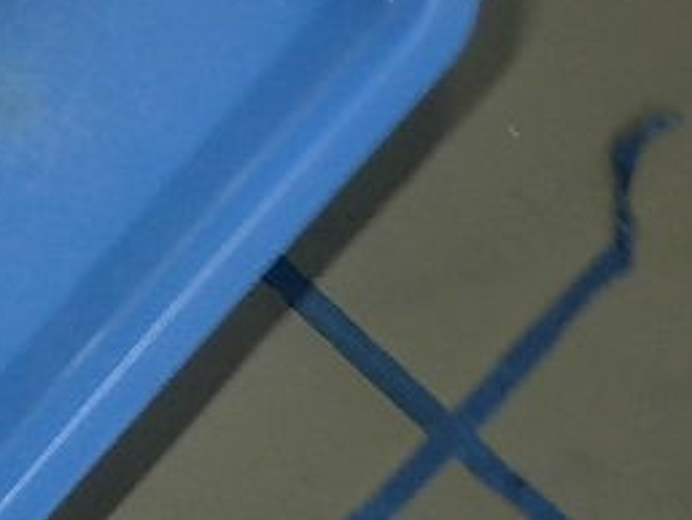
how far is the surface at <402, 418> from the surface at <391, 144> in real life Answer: 85 mm
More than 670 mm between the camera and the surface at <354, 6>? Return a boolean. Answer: false
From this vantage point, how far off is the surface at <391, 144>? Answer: 388 mm
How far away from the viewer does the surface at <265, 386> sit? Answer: 396 mm
